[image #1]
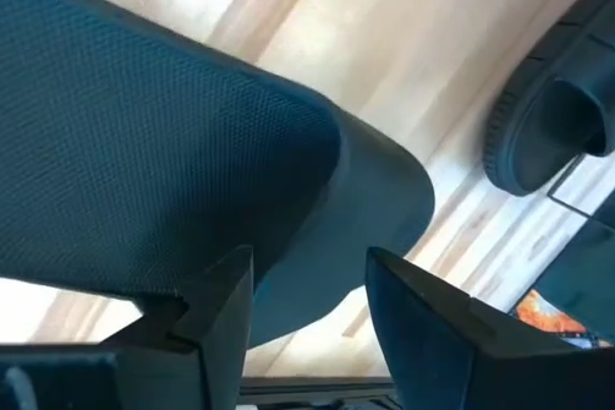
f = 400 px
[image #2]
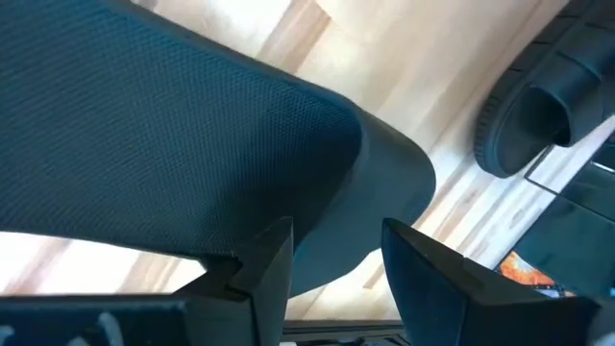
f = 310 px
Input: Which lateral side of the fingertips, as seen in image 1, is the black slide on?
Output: right
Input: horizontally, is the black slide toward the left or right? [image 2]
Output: right
